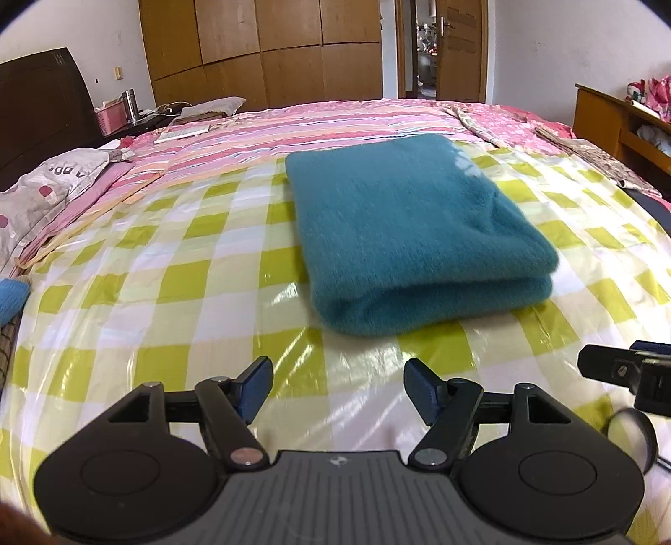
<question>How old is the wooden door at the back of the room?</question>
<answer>Can't tell from the photo.</answer>
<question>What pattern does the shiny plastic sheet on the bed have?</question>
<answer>It has a checked pattern of yellow-green and white squares.</answer>
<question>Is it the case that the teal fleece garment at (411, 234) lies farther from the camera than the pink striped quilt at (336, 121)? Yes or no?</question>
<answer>no</answer>
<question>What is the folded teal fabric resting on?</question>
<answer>It is resting on the plastic sheet spread over the bed.</answer>
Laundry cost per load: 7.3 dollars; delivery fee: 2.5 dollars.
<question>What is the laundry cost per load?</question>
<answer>7.3 dollars</answer>
